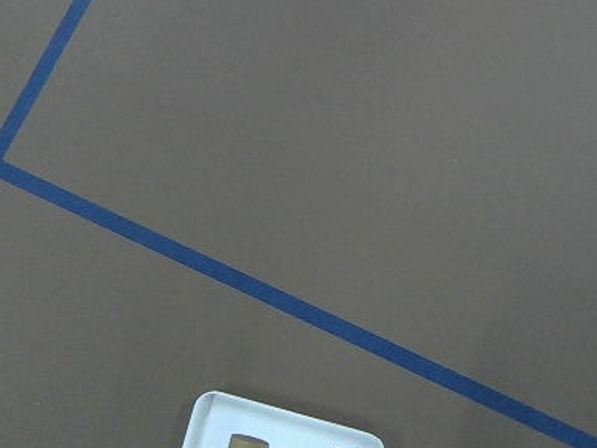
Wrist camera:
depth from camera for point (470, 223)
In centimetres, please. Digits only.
41.7
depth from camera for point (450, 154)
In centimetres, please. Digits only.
42.3
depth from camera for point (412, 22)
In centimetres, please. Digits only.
43.4
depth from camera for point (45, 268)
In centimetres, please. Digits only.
41.3
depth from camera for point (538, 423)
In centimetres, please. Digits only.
40.2
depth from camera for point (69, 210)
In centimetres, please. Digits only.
41.8
